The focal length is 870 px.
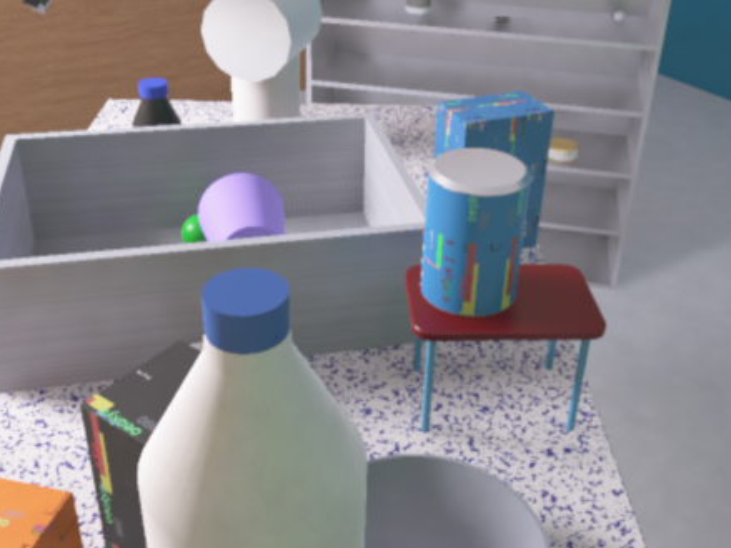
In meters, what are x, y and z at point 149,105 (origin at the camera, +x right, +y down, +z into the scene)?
(-0.233, -0.182, 0.926)

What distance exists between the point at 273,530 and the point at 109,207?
0.684m

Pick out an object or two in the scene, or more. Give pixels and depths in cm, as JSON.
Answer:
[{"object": "can", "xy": [473, 230], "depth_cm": 60.8}, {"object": "bottle", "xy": [257, 522], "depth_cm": 30.6}]

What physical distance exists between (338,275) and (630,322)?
1.673 metres

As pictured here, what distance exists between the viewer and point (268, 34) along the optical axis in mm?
980

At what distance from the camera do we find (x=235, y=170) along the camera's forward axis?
93.6cm

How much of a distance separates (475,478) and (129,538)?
9.49 inches

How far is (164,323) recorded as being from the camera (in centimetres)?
72.4

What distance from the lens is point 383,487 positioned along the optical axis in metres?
0.614

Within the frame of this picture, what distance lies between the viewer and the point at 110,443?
44.5cm

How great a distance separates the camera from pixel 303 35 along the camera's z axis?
1024 millimetres

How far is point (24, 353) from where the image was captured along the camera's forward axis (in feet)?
2.328

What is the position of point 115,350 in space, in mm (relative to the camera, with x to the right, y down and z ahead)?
(-207, 63, 727)

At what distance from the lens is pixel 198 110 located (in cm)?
125.4
